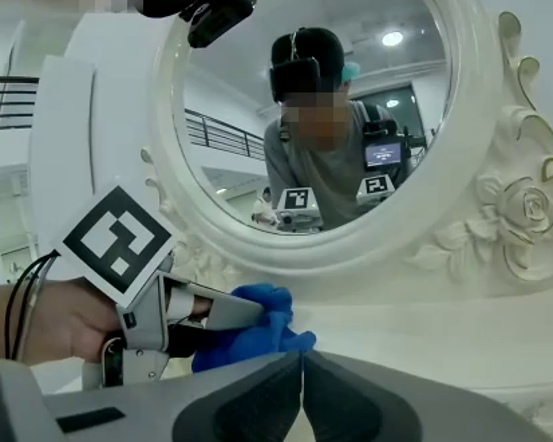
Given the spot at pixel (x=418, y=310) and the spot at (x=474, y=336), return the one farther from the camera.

the spot at pixel (x=418, y=310)

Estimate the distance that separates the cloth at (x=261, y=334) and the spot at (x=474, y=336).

about 221 mm

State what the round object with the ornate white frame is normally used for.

It is normally used for looking at one's reflection.

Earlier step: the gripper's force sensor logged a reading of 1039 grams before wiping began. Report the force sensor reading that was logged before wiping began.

The force sensor reading was 1039 grams.

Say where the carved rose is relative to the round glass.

On the frame, to the right of the glass.

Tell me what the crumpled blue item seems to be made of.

It seems to be made of soft fabric.

